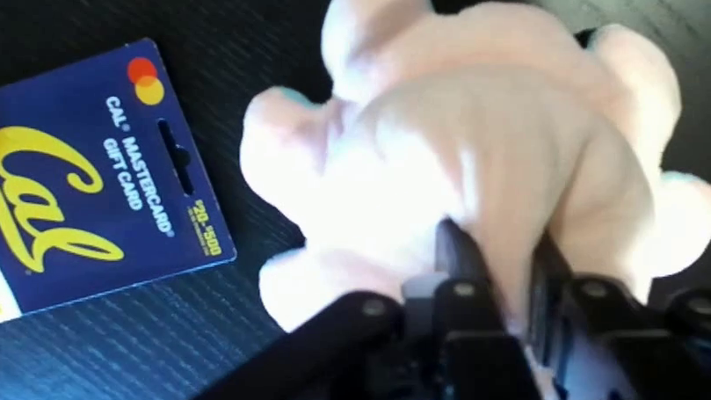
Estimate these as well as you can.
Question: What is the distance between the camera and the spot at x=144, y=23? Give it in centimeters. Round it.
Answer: Around 25 centimeters.

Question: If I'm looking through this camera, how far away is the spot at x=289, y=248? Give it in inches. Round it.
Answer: About 11 inches from the camera.

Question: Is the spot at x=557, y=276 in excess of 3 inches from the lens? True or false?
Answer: true

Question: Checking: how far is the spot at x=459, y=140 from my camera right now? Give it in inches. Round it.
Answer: Looks like 6 inches.

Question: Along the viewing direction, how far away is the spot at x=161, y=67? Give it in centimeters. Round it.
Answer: The depth is 25 centimeters.

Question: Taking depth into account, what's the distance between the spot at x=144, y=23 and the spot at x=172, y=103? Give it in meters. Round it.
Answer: Around 0.03 meters.

